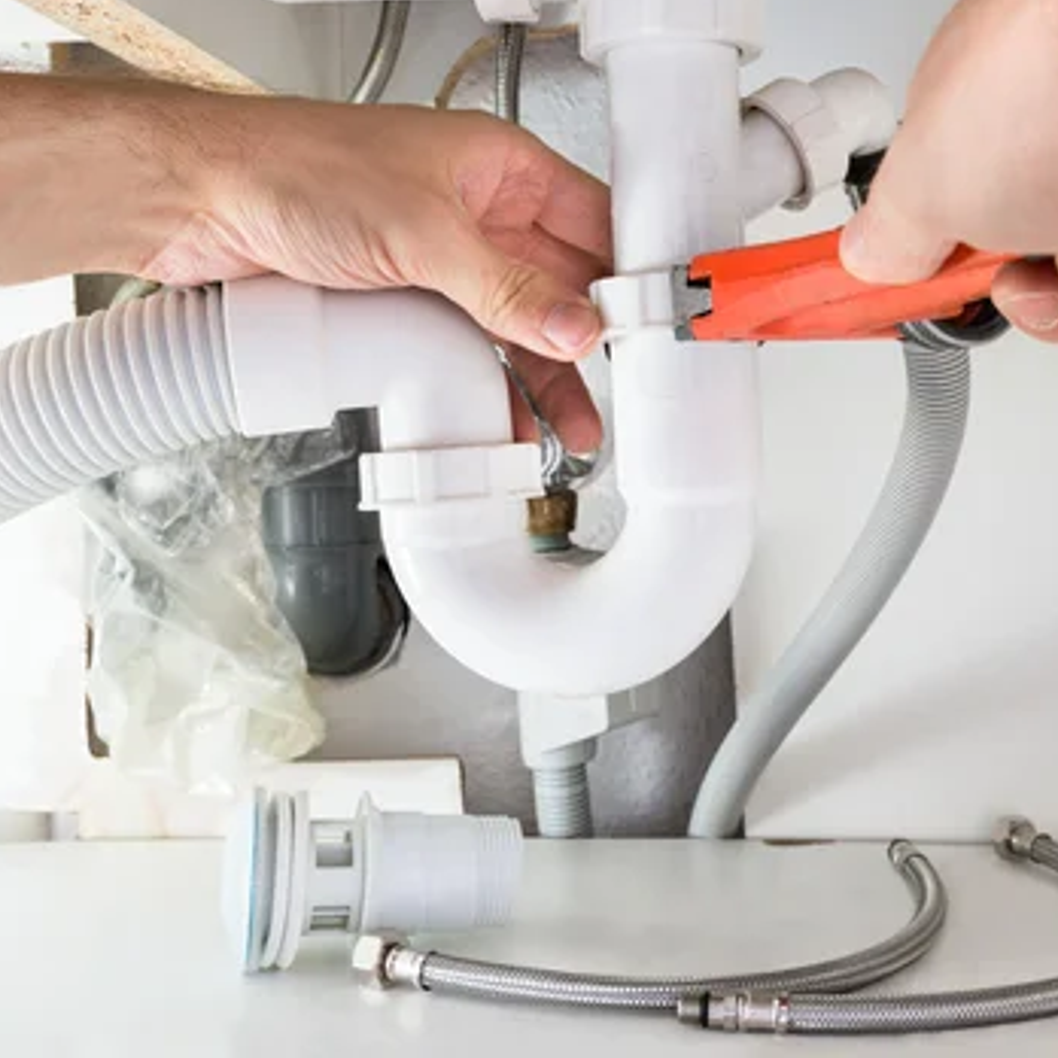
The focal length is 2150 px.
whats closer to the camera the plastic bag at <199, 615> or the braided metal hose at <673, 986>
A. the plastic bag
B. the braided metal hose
B
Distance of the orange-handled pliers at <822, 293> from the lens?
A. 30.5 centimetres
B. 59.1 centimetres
B
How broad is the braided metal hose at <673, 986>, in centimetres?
1.0 centimetres
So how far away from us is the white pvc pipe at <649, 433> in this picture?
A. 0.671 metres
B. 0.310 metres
A
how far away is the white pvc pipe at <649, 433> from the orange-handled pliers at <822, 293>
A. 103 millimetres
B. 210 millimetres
A
